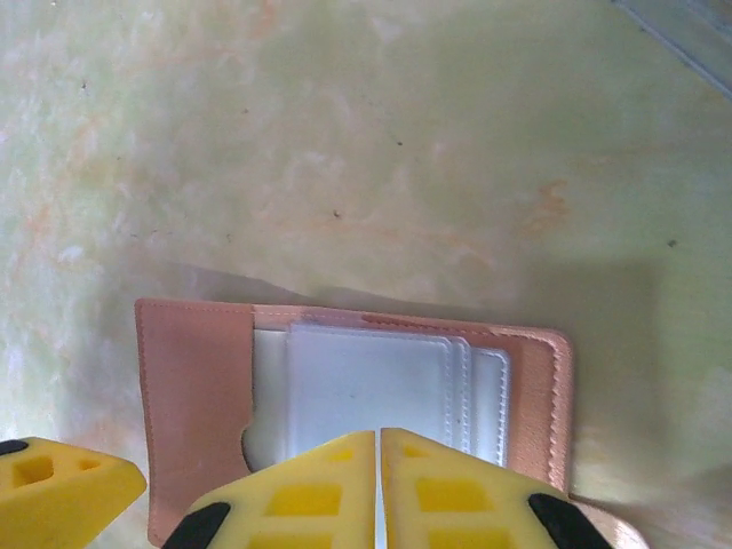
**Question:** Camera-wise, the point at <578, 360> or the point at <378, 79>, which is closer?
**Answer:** the point at <578, 360>

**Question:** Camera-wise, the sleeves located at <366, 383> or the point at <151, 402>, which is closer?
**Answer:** the sleeves located at <366, 383>

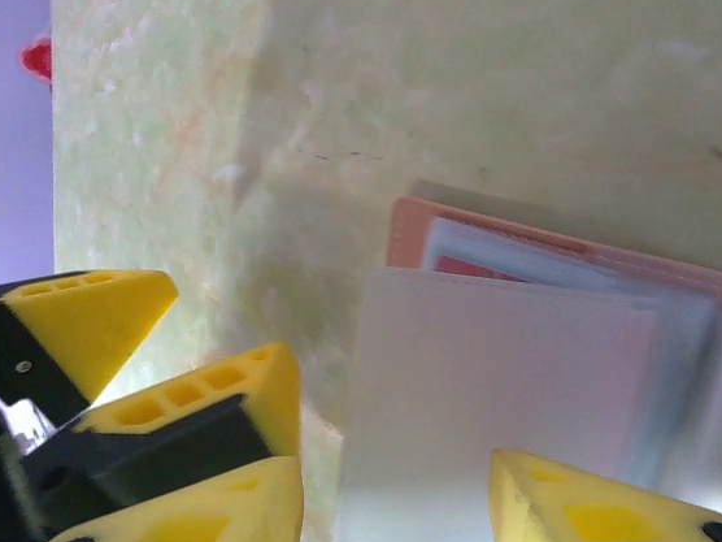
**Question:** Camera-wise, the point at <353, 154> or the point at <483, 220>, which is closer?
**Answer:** the point at <483, 220>

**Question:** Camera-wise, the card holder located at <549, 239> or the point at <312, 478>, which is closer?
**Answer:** the card holder located at <549, 239>

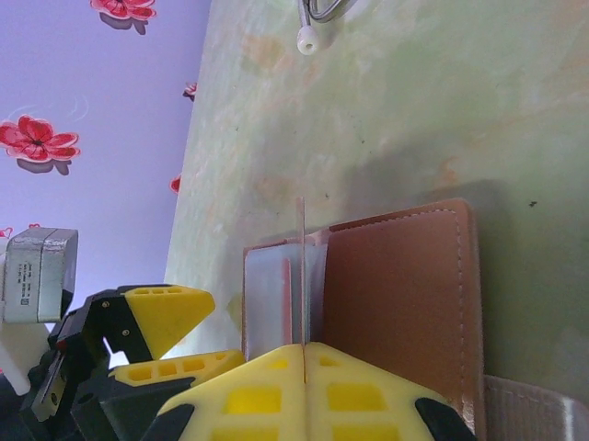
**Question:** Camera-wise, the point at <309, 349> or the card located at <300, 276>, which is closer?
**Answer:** the point at <309, 349>

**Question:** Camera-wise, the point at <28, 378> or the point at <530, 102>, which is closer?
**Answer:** the point at <530, 102>

